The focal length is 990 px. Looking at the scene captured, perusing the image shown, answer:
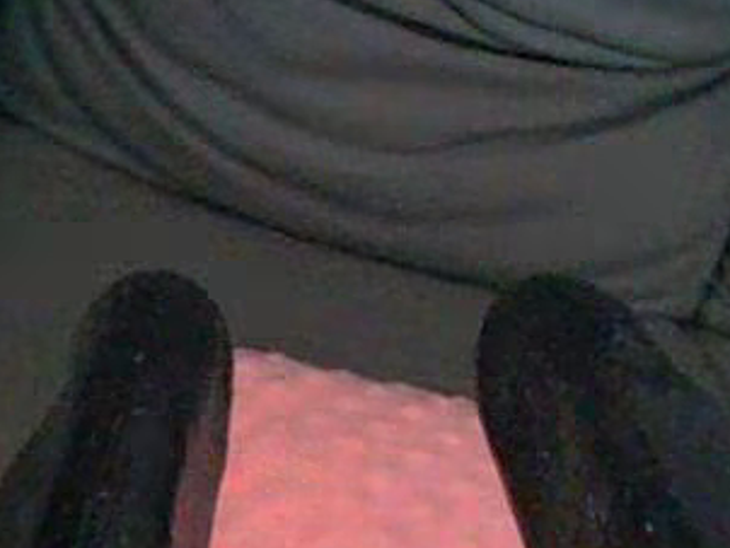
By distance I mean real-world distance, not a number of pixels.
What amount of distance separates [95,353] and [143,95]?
442 millimetres

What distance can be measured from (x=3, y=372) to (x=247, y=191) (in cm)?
17.8

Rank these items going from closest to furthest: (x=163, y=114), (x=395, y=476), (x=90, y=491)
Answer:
(x=90, y=491), (x=395, y=476), (x=163, y=114)

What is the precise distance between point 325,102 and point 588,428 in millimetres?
453

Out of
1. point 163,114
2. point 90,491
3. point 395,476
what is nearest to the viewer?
point 90,491

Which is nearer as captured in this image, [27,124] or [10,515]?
[10,515]

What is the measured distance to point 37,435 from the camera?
74 millimetres

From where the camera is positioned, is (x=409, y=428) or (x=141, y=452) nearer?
(x=141, y=452)

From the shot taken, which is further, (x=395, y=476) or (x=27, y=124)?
(x=27, y=124)

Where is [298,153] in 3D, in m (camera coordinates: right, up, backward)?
(-0.036, 0.064, -0.524)

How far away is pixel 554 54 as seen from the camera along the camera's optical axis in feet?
1.81

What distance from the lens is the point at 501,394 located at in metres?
0.10

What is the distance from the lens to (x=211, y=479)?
0.08 metres

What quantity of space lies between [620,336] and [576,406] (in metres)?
0.01

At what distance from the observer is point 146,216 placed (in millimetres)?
506

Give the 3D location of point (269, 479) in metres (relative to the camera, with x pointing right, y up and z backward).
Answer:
(-0.033, -0.072, -0.338)

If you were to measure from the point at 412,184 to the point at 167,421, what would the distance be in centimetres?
48.2

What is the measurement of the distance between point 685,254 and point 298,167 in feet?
0.93

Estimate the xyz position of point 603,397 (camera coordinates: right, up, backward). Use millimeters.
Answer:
(19, -10, -80)

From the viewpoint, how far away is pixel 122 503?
6.4 centimetres

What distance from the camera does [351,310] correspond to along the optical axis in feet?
1.73

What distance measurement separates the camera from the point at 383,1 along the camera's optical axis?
0.51 m

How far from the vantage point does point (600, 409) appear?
0.08m
